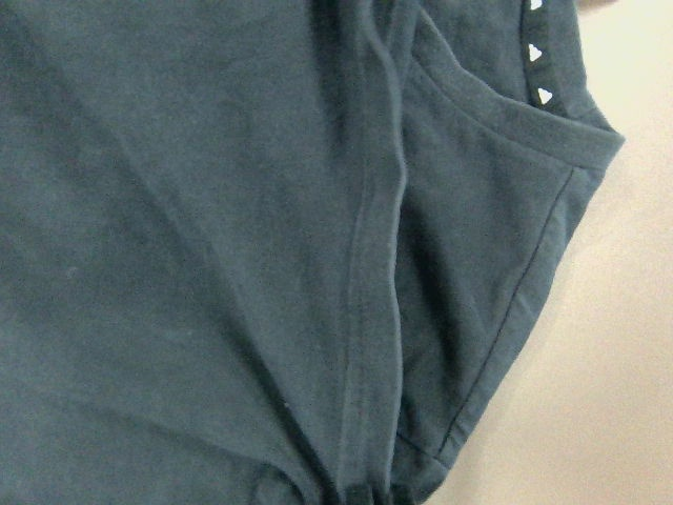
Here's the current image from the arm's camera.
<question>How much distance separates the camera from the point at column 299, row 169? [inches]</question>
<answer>7.4</answer>
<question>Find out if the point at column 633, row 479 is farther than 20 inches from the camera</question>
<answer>no</answer>
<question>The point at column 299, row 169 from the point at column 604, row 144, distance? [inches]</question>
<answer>4.6</answer>
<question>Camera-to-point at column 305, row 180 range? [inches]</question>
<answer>7.3</answer>
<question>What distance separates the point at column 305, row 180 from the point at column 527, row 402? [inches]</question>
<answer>4.9</answer>
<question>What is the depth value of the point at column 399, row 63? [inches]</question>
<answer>7.4</answer>
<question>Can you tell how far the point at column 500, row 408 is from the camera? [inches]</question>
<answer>7.6</answer>
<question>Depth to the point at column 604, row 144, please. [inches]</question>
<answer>7.3</answer>
